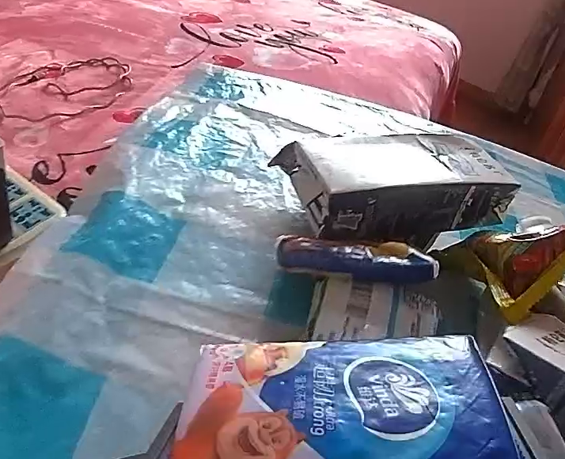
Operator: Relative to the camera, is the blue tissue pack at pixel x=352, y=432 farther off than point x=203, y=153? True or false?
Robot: False
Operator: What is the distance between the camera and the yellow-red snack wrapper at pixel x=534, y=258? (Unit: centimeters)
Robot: Approximately 20.4 cm.
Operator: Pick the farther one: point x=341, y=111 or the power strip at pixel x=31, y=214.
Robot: My answer is point x=341, y=111.
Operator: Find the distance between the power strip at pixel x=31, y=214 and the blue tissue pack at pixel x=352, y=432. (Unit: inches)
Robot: 13.9 in or so.
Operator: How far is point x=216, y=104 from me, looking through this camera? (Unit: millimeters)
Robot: About 394 mm.
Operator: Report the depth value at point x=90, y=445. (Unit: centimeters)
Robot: It's roughly 16.1 cm from the lens.
